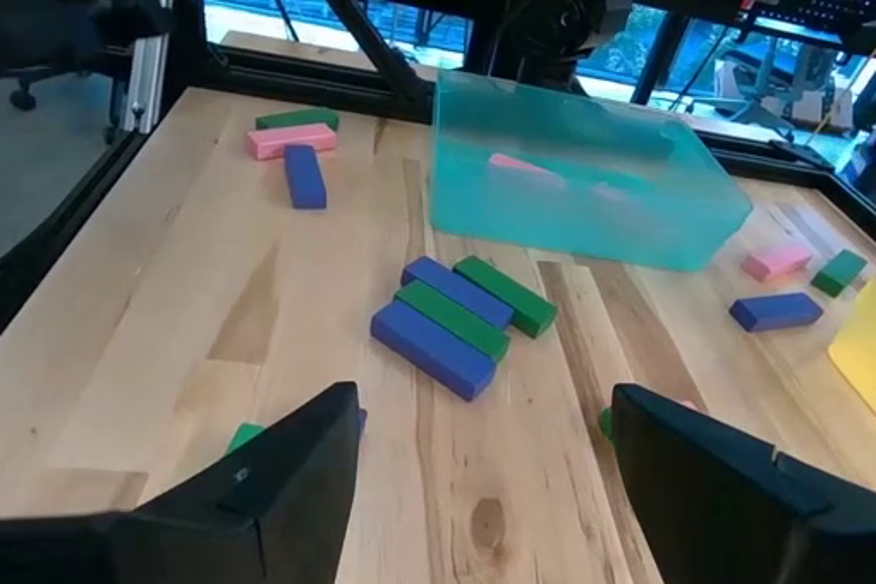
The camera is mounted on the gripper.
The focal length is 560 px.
### How far in front of the end effector tip, along its axis, is the green block at <533, 311>? Tell me briefly.
Estimated 246 mm.

### sideways move needed to align with the green block at <533, 311>? Tell me briefly.
Probably 46 mm right.

### How far ahead along the tool axis is the pink block at <267, 139> from the TCP? Tell me briefly.
391 mm forward.

### how far is the blue block at <445, 358> away from the gripper tips
Tell me briefly.
208 mm in a straight line.

